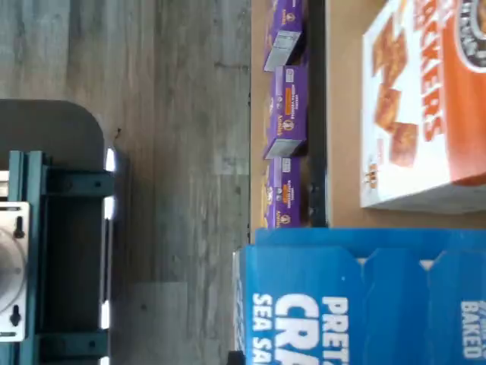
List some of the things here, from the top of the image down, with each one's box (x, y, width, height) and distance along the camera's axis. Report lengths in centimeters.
- orange and white cracker box: [361, 0, 125, 214], 24.7 cm
- purple snack box: [264, 0, 40, 71], 84.4 cm
- purple snack box: [264, 66, 44, 93], 81.9 cm
- purple snack box: [264, 157, 37, 71], 79.9 cm

